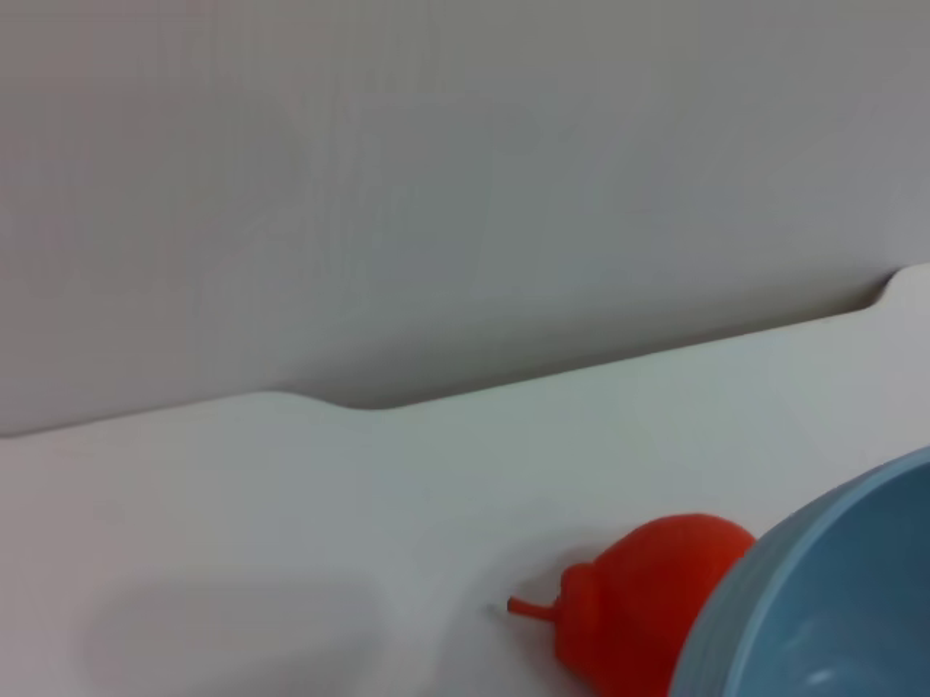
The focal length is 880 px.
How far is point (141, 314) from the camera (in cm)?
33.3
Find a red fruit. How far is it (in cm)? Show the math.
Location: (625, 610)
Opposite edges: (574, 671), (661, 518)
Size in the image = sqrt((661 - 574)^2 + (671 - 518)^2) = 176 px
True size: about 6.5 cm
Depth = focal length * true size / size in the image = 880 * 6.5 / 176 = 32.5 cm
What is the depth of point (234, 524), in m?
0.353
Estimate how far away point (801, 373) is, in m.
0.471
